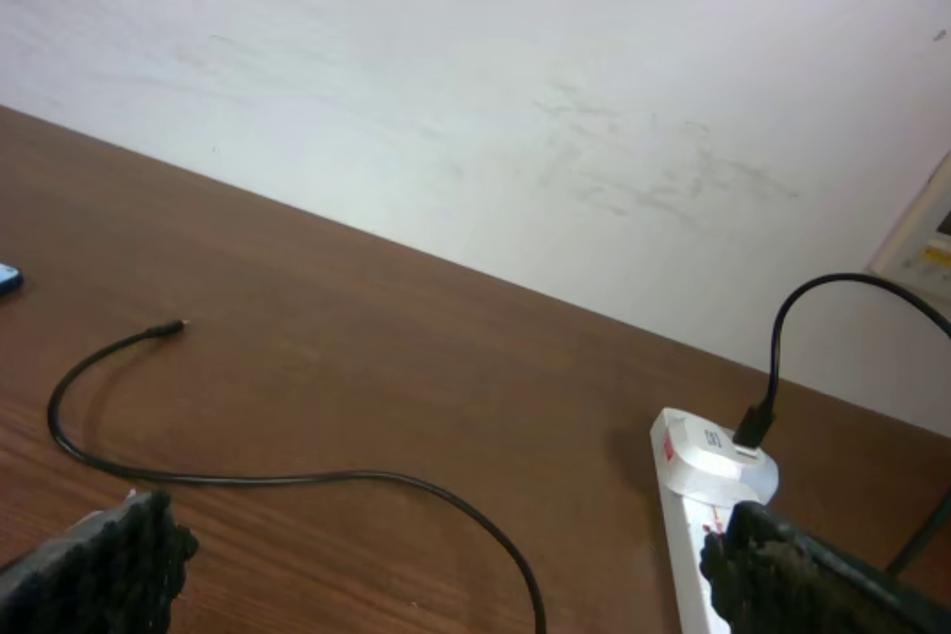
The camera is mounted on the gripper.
(1) fingertips to the white adapter at <721, 448>, forward component along the tool axis only in centimeters? Answer in a sentence.
Solution: Moving straight along its axis, the tool tip reaches the level of the white adapter at <721, 448> after 21.7cm.
(2) The white adapter at <721, 448>: left or right of the hand? Answer in a sentence.
Solution: To bring the tool in line with the white adapter at <721, 448>, nudge it right.
